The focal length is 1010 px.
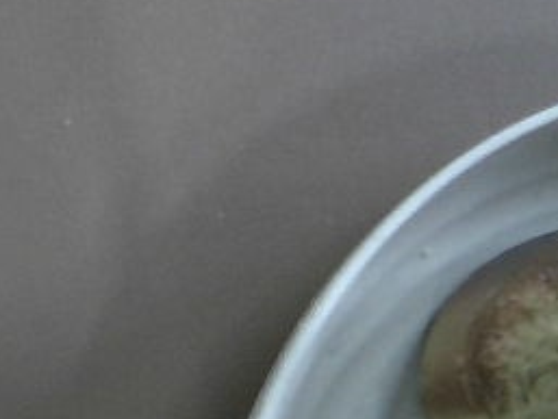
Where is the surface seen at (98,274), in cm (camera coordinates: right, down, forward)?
(-2.9, 1.1, 16.4)

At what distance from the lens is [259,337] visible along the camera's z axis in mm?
174

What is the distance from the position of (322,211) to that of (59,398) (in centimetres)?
5.5

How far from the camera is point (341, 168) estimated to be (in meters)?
0.18

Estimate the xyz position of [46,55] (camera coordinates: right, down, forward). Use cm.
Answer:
(-3.8, -2.5, 16.1)

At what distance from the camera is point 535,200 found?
0.610ft

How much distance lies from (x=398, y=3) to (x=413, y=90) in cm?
1.6

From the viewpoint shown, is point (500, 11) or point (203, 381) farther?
point (500, 11)

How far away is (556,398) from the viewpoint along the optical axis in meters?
0.15

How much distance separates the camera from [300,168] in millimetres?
177

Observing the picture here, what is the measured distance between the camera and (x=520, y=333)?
0.16 meters

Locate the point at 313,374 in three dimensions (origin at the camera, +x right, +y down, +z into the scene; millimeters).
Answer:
(5, 26, 165)

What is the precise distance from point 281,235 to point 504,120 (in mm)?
48

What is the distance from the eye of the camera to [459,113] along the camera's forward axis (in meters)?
0.19

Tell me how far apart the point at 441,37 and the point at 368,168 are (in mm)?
28

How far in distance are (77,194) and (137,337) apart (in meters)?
0.03

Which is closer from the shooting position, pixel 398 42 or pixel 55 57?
pixel 55 57

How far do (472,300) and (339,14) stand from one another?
54 millimetres

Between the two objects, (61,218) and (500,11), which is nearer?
(61,218)

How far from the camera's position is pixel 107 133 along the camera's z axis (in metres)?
0.17

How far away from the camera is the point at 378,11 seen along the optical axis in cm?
18.3
